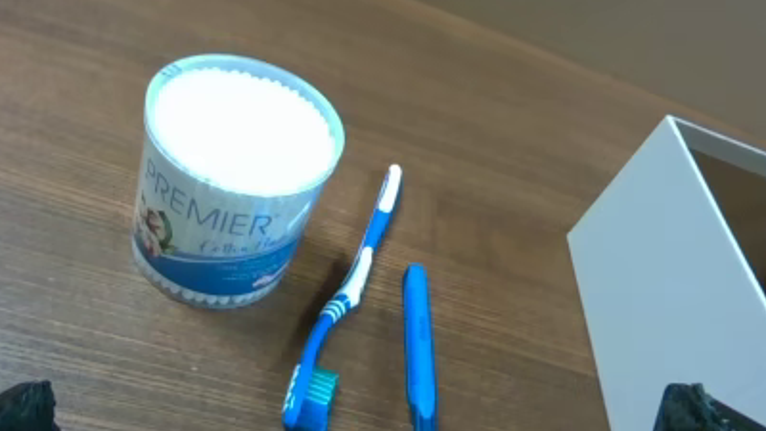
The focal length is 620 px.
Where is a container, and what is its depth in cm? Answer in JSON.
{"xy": [236, 161], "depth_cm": 23.1}
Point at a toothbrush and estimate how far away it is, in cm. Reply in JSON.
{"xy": [313, 382], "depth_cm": 25.4}
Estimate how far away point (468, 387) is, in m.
0.291
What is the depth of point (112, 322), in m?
0.252
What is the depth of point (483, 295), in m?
0.337
